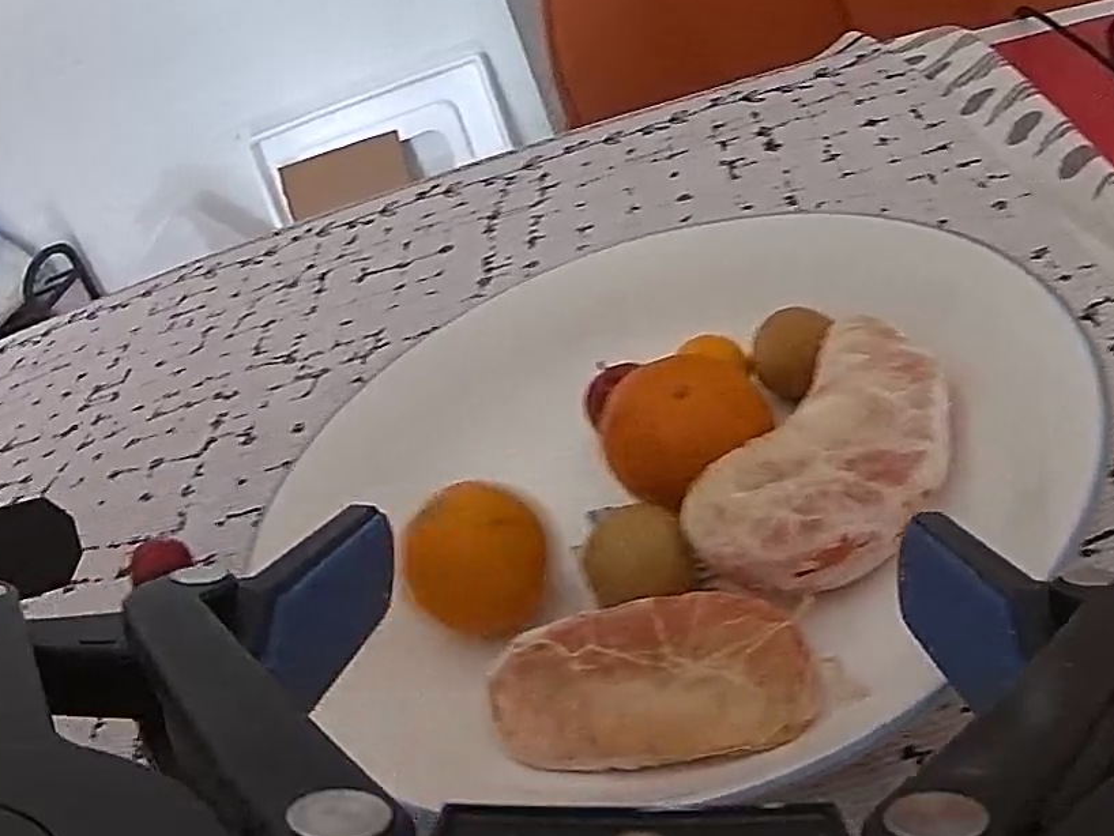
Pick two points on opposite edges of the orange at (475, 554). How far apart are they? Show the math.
Actual size ≈ 3.6 cm
Opposite edges: (475, 482), (475, 635)
Apparent size = 635 − 482 = 153 px
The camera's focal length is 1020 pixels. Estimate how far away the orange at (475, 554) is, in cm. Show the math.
Distance = focal length × actual size ÷ apparent size = 1020 × 3.6 ÷ 153 = 24.0 cm
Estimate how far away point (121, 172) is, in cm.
179.1
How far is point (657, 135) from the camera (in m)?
0.506
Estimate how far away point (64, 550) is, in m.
0.183
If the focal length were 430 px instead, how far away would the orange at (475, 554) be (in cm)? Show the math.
Distance = focal length × actual size ÷ apparent size = 430 × 3.6 ÷ 153 = 10.1 cm
